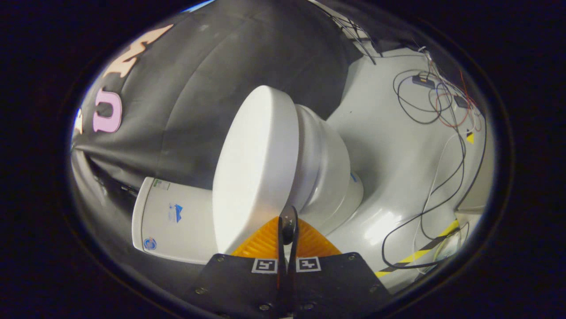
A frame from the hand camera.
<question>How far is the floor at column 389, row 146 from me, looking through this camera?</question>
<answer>362 millimeters.</answer>
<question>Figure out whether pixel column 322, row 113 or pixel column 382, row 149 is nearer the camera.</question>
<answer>Pixel column 382, row 149.</answer>
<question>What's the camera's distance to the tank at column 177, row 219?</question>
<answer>331 millimeters.</answer>
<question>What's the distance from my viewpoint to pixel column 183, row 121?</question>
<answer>497 millimeters.</answer>
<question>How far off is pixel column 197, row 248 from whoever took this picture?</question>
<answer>292 millimeters.</answer>
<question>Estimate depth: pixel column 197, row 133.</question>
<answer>562 millimeters.</answer>
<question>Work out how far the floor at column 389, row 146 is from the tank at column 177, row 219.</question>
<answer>713 millimeters.</answer>
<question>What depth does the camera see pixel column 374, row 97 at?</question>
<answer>466 millimeters.</answer>
